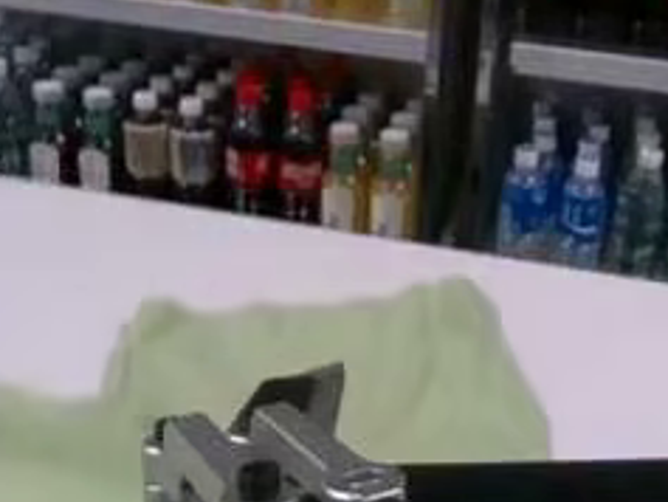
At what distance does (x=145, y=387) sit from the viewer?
0.407 metres

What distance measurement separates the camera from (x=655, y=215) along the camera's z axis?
1182 mm

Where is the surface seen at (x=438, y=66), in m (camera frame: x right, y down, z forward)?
(0.127, -0.224, 1.106)

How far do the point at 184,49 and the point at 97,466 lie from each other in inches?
49.07

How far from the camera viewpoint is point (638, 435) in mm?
375

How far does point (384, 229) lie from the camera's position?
1.311 metres

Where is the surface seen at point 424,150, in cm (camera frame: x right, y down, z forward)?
(11.7, -12.8, 117.8)

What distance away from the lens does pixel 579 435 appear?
376 millimetres

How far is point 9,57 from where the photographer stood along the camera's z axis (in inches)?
57.52

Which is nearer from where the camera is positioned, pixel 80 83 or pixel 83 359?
pixel 83 359

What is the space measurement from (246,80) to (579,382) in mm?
1005

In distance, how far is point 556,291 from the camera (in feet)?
1.544

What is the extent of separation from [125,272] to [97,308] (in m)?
0.032

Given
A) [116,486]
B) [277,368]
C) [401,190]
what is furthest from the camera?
[401,190]

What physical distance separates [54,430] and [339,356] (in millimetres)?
116

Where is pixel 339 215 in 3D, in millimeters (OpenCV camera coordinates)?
(12, -51, 1321)

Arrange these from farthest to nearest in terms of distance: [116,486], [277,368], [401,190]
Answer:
[401,190]
[277,368]
[116,486]

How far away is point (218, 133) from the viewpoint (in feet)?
4.384

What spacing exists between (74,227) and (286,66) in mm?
920

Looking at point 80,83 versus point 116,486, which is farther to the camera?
point 80,83

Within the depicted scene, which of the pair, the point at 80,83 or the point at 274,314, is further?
the point at 80,83

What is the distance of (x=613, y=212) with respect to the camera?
48.15 inches

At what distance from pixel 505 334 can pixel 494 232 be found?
2.771ft
